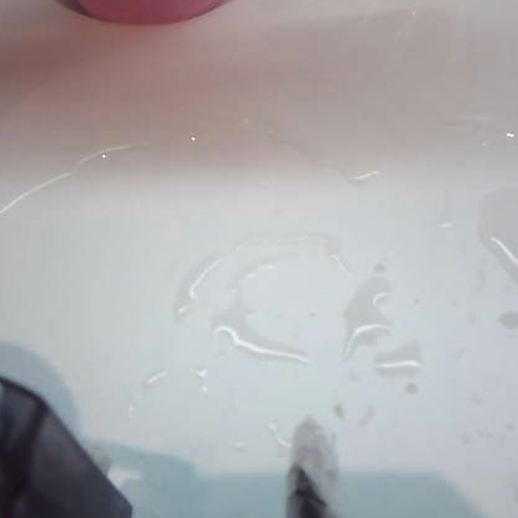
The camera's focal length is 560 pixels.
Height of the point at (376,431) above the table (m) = 0.000
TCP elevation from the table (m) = 0.039
